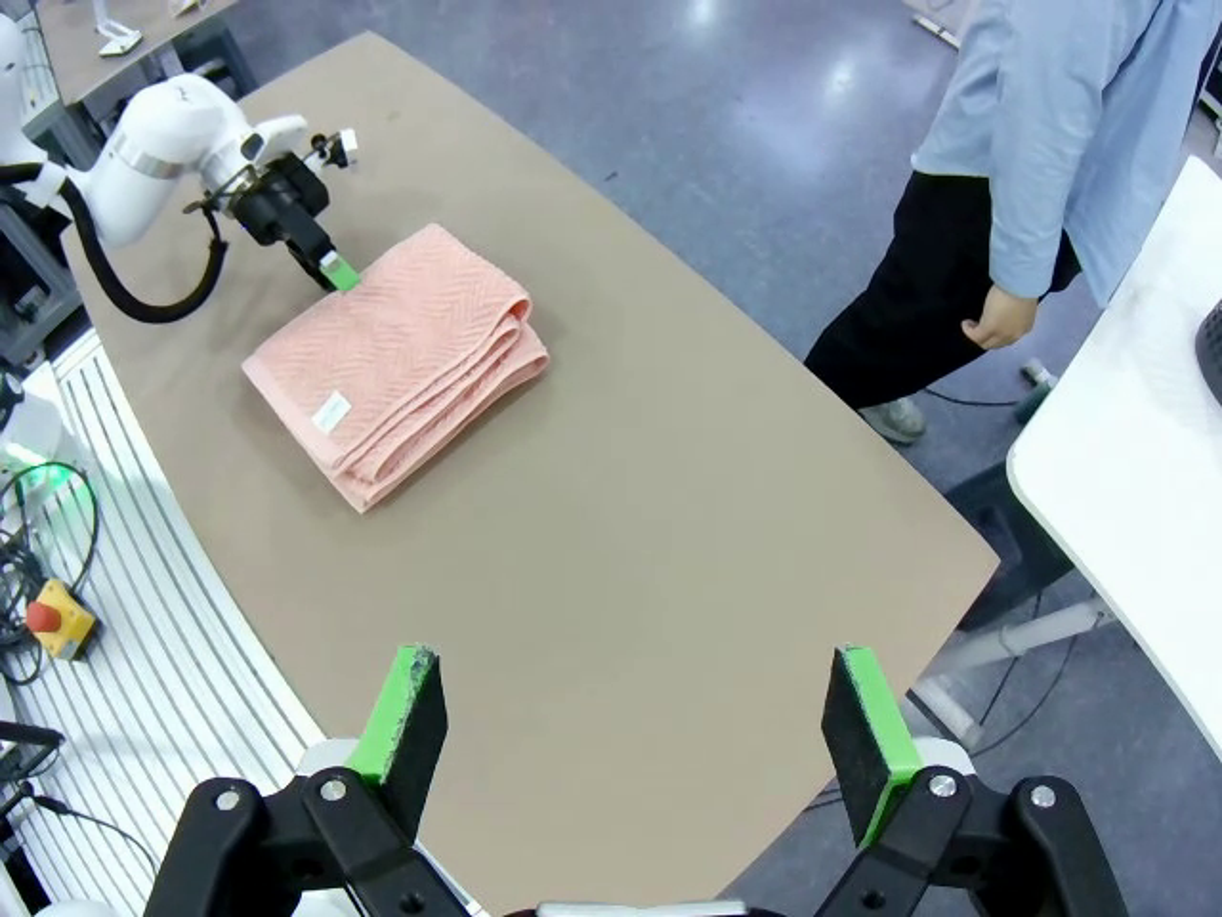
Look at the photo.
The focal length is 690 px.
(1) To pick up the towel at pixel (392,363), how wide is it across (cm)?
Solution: Probably around 25.5 centimeters.
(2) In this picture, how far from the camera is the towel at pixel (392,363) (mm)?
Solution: It's about 633 millimeters away.
